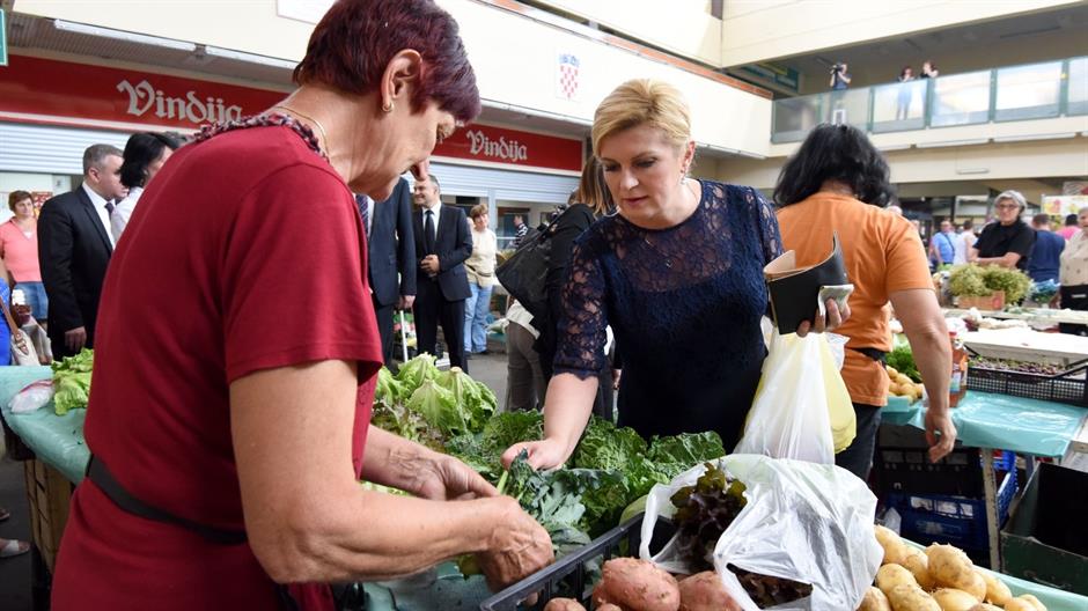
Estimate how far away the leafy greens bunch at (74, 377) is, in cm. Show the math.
Opposite edges: (83, 349), (83, 409)
True span ≈ 24.9 cm
Span in the image = 409 - 349 = 60 px
Focal length ≈ 670 px
Distance = focal length × true span / span in the image = 670 × 24.9 / 60 = 278.1 cm
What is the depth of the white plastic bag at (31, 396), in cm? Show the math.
Opposite edges: (10, 409), (54, 386)
True span ≈ 21.1 cm
Span in the image = √((54 - 10)² + (409 - 386)²) = 50 px
Distance = focal length × true span / span in the image = 670 × 21.1 / 50 = 282.7 cm
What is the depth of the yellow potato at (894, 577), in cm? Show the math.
Opposite edges: (875, 580), (917, 581)
True span ≈ 8.7 cm
Span in the image = √((917 - 875)² + (581 - 580)²) = 42 px
Distance = focal length × true span / span in the image = 670 × 8.7 / 42 = 138.8 cm
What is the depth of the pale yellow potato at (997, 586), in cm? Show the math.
Opposite edges: (979, 570), (1012, 598)
True span ≈ 9.4 cm
Span in the image = √((1012 - 979)² + (598 - 570)²) = 43 px
Distance = focal length × true span / span in the image = 670 × 9.4 / 43 = 146.5 cm
